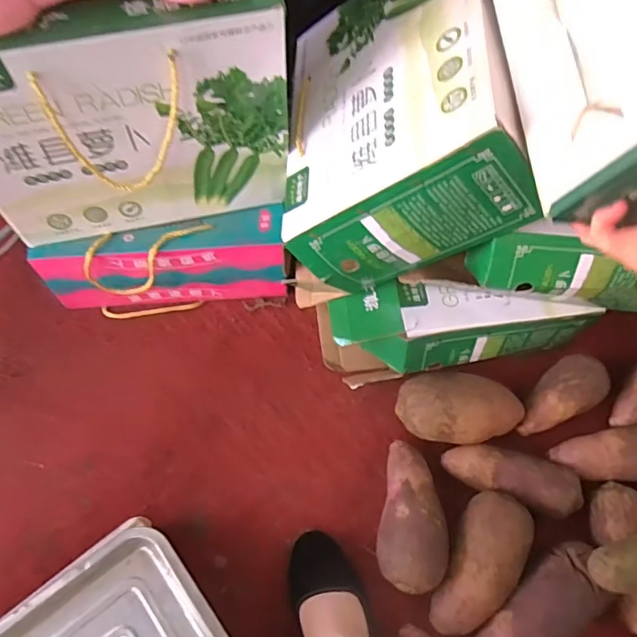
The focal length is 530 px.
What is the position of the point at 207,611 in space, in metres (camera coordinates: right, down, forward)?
(-0.113, 0.296, 0.529)

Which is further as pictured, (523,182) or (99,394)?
(99,394)

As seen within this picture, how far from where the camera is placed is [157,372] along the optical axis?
0.753 m

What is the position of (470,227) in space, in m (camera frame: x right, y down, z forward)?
(0.160, -0.096, 0.565)

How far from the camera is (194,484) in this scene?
69.4 cm

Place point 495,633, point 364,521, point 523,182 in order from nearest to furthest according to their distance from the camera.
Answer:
1. point 523,182
2. point 495,633
3. point 364,521

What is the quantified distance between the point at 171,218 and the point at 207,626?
0.485 metres

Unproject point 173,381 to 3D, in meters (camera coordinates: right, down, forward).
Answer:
(-0.206, 0.089, 0.750)

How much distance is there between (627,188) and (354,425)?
0.448 meters

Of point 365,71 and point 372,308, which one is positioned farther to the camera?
point 372,308

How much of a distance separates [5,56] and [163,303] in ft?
1.295

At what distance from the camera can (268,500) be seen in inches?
27.26

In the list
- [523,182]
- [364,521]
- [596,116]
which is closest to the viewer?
[596,116]

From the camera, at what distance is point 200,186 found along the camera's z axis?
673mm

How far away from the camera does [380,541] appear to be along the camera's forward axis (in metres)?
0.634

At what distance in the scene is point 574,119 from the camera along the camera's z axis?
0.424 m

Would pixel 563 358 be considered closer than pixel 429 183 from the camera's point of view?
No

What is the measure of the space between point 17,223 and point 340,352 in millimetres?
455

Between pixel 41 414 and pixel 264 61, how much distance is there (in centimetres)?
54.2

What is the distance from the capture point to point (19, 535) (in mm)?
653

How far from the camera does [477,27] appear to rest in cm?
52.0

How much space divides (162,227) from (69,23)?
264 mm

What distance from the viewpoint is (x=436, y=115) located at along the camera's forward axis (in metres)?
0.510
